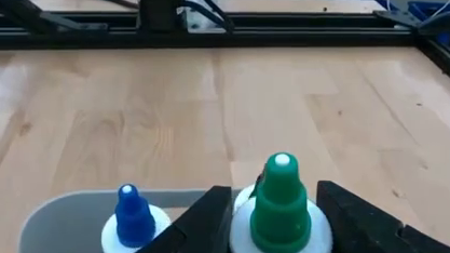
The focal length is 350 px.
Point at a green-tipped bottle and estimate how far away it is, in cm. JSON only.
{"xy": [281, 221], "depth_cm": 7.8}
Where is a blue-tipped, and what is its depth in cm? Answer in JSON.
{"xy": [133, 212], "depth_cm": 12.3}
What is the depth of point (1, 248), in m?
0.229
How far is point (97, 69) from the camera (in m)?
0.398
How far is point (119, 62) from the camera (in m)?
0.413
